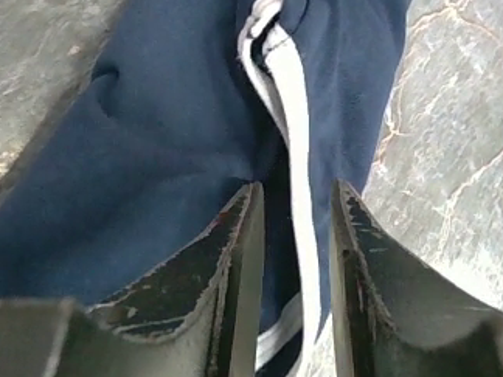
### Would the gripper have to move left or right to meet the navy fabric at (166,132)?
Left

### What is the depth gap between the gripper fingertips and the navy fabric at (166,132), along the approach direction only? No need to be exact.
2 centimeters

